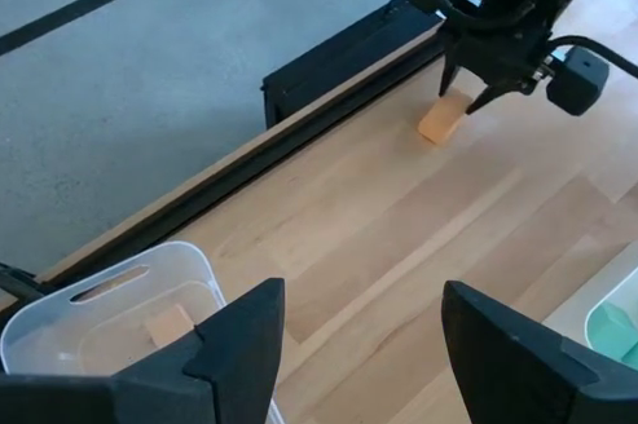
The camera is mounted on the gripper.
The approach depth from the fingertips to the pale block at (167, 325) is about 19.2 cm.
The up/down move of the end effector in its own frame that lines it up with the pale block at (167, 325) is 13.4 cm down.
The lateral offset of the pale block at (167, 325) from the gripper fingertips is 13.5 cm to the left.
